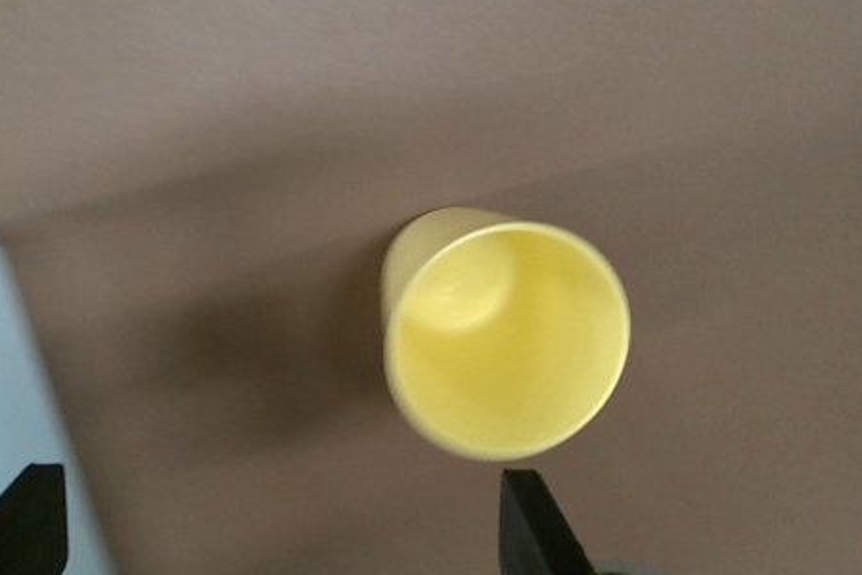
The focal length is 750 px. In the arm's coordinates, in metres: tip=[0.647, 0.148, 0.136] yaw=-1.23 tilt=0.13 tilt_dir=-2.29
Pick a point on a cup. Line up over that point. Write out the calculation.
Cup: at (504, 307)
Going straight down, the gripper lands at: (285, 282)
Error right in the picture: about 0.090 m
Error up in the picture: about -0.012 m
Picture right, in the arm's axes = (cos(yaw), sin(yaw)) = (cos(-1.23), sin(-1.23)) = (0.334, -0.942)
Picture up, in the arm's axes = (-sin(yaw), cos(yaw)) = (0.942, 0.334)
Move = error right * picture right + error up * picture up = 0.090 * (0.334, -0.942) + (-0.012) * (0.942, 0.334) = (0.019, -0.089) m
New position = tip + move = (0.647, 0.148) + (0.019, -0.089) = (0.666, 0.059) m
Length of the move = sqrt(0.019^2 + (-0.089)^2) = 0.091 m
Lined up before moving (within 0.02 m)? 0.091 >= 0.02, so no
